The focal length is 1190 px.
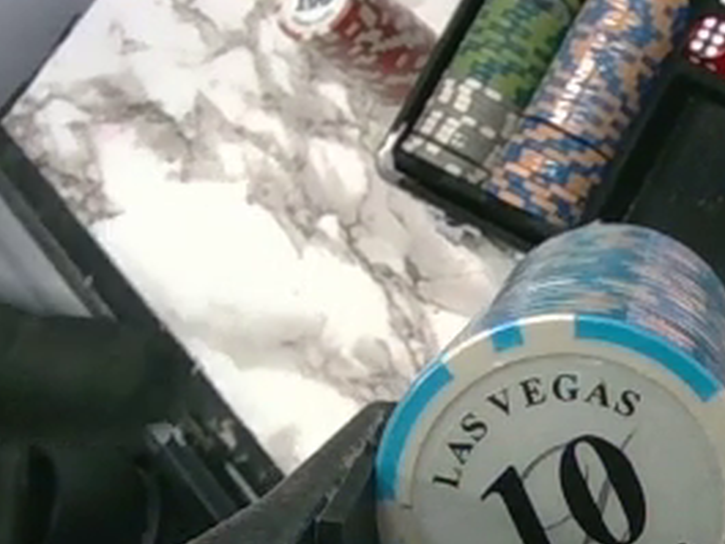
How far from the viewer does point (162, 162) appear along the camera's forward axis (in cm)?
62.2

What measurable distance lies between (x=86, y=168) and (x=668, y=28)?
0.336 metres

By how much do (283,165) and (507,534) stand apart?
1.519 feet

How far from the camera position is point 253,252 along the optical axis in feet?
1.868

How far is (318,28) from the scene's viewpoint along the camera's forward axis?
19.26 inches

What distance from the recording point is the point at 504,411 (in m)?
0.118

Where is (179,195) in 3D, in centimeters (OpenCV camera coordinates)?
(-8.5, -3.7, 60.9)

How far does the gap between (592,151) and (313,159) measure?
167mm

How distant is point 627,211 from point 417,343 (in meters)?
0.108

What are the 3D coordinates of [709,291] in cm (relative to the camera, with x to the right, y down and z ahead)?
(4.7, 0.3, 15.6)

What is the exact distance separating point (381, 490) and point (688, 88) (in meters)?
0.353

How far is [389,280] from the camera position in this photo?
1.702ft

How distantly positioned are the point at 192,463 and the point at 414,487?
442 millimetres

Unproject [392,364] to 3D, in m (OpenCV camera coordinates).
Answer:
(0.014, 0.039, 0.506)

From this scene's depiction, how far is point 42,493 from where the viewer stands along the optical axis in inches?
19.05

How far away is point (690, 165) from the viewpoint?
0.440 m

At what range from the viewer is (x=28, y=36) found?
73.5 cm

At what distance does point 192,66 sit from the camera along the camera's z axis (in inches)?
24.74
